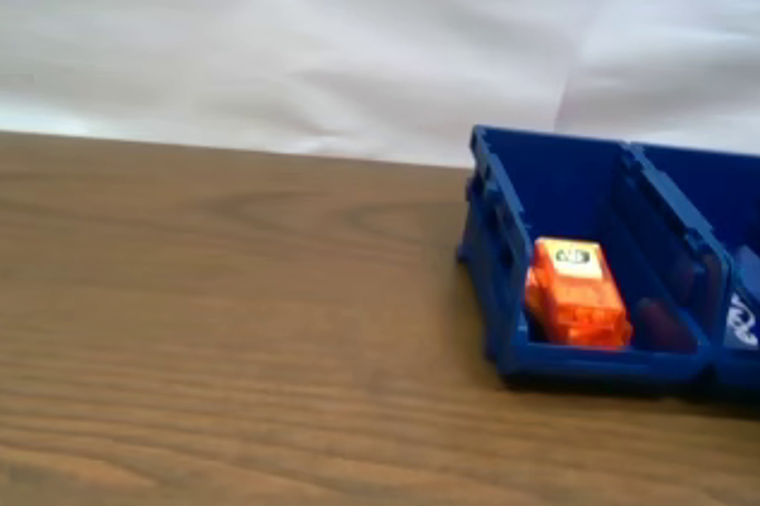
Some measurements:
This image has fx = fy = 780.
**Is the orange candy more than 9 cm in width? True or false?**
False

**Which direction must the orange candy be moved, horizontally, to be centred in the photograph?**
Left

